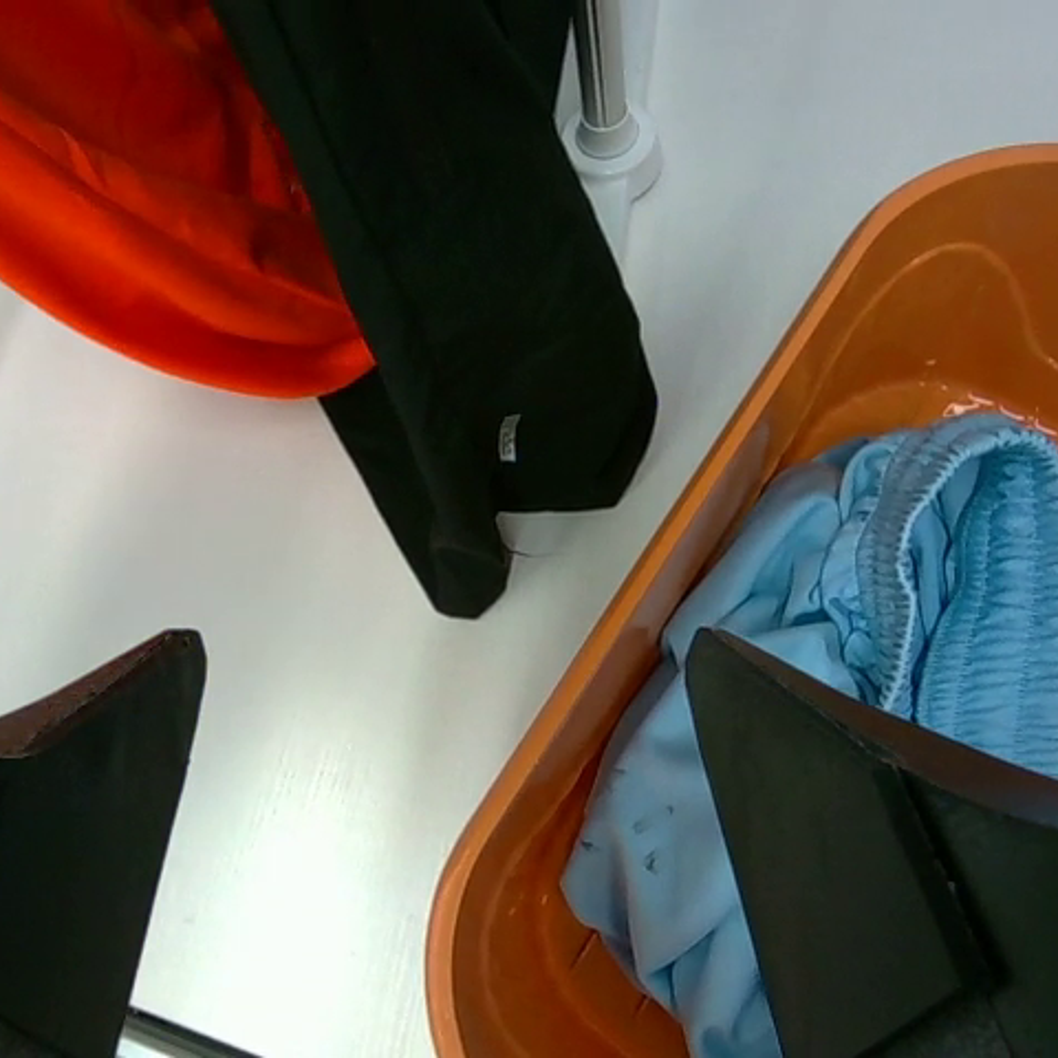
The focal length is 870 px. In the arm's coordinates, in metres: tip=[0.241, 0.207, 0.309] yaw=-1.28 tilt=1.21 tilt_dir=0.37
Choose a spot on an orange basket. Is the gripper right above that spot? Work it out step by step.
Orange basket: pixel (988, 287)
Where the gripper would land: (535, 733)
Gap right in the picture ≈ 0.186 m
Gap up in the picture ≈ 0.179 m
Picture right, in the arm's axes = (cos(yaw), sin(yaw)) = (cos(-1.28), sin(-1.28)) = (0.287, -0.958)
Picture up, in the arm's axes = (-sin(yaw), cos(yaw)) = (0.958, 0.287)
Move = gap right * picture right + gap up * picture up = 0.186 * (0.287, -0.958) + 0.179 * (0.958, 0.287) = (0.225, -0.127) m
Target = tip + move = (0.241, 0.207) + (0.225, -0.127) = (0.466, 0.080) m
Distance to move = sqrt(0.225^2 + (-0.127)^2) = 0.258 m
Lined up (within 0.02 m)? 0.258 >= 0.02, so no
